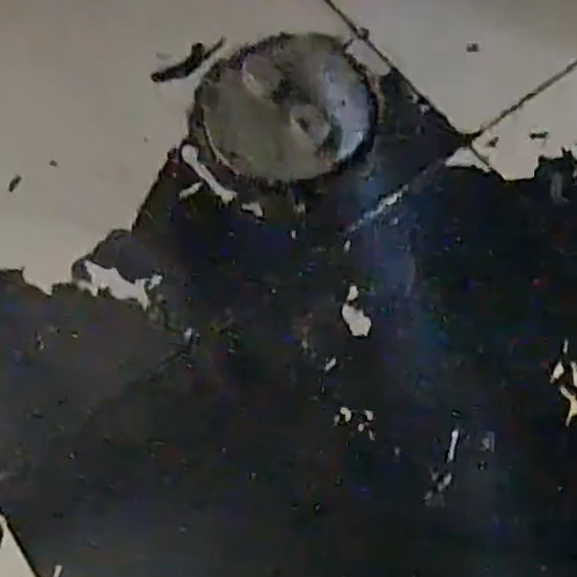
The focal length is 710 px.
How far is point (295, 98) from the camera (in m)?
0.533
